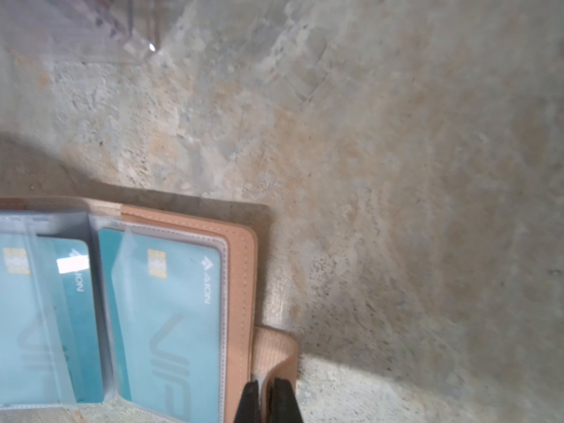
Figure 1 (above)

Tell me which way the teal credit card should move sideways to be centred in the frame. right
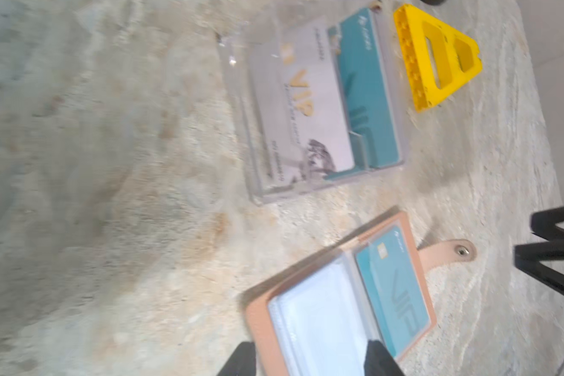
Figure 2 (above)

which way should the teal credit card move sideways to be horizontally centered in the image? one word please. left
